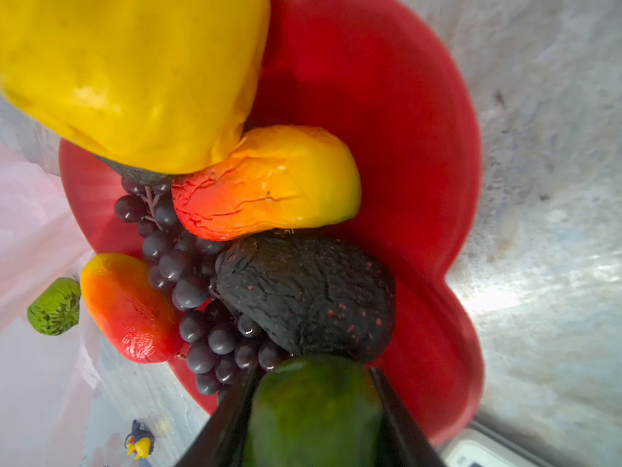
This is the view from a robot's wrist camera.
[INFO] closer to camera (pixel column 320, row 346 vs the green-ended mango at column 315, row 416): The green-ended mango at column 315, row 416.
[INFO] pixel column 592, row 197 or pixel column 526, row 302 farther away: Pixel column 526, row 302.
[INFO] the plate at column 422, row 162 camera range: 7.9cm.
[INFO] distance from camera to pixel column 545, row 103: 9.0cm.
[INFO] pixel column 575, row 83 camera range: 8.5cm.
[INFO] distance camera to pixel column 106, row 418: 63.2cm.
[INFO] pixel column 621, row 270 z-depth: 9.6cm.
